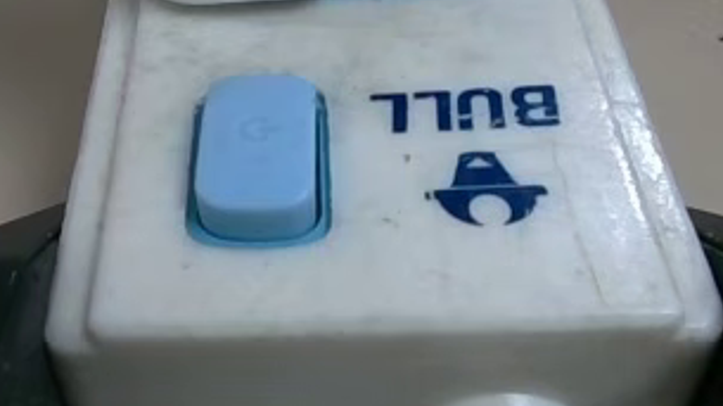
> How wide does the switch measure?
1.1 centimetres
